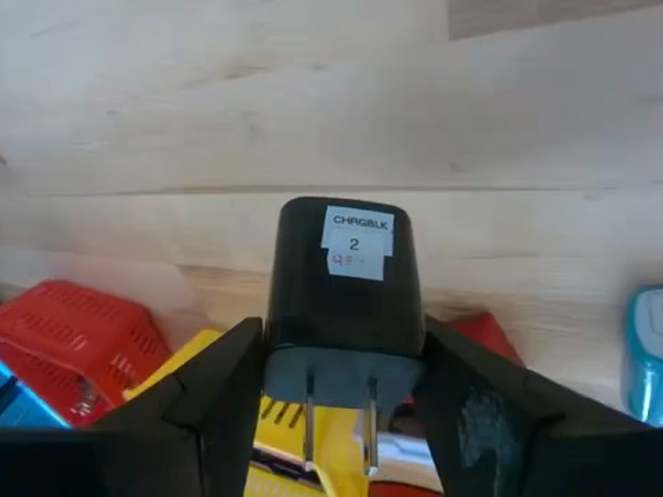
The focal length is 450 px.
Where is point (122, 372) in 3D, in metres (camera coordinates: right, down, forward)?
(-0.125, 0.074, 0.256)

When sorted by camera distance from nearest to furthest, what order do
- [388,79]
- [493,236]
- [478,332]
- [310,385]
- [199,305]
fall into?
[310,385] < [388,79] < [493,236] < [478,332] < [199,305]

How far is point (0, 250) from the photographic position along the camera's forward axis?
31.4 cm

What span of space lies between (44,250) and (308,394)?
267 mm

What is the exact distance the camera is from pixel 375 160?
0.452 feet

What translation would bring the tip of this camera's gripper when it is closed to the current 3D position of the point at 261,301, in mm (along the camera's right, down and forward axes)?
(-36, 6, 109)

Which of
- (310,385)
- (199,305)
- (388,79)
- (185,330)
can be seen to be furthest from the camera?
(185,330)

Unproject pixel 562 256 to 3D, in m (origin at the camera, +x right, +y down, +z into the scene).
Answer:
(0.068, 0.002, 0.137)

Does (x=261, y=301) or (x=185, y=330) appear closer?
(x=261, y=301)

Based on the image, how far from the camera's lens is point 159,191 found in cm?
18.9

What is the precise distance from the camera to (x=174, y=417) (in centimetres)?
5.8

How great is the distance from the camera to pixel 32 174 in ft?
0.726

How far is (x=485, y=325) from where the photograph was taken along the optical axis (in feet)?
0.540

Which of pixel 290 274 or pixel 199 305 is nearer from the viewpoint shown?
pixel 290 274

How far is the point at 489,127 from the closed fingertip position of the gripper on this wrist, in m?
0.065

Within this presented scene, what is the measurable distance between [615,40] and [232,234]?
0.469 feet

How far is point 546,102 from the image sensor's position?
109mm

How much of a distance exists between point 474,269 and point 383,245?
67 millimetres

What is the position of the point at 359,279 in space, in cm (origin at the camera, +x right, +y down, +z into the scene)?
(0.6, 0.6, 9.2)

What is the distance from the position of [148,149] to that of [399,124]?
103 millimetres

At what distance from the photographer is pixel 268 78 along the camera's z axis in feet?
0.432

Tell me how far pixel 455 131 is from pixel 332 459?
145mm

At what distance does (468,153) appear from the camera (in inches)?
4.93

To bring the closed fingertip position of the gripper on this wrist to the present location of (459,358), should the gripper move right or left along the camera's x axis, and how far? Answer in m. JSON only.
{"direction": "right", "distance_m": 0.021}

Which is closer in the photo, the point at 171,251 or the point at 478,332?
the point at 478,332

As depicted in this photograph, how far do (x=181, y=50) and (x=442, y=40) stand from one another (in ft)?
0.260

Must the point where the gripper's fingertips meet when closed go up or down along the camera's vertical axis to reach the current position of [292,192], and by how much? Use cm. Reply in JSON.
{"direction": "up", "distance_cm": 4.0}
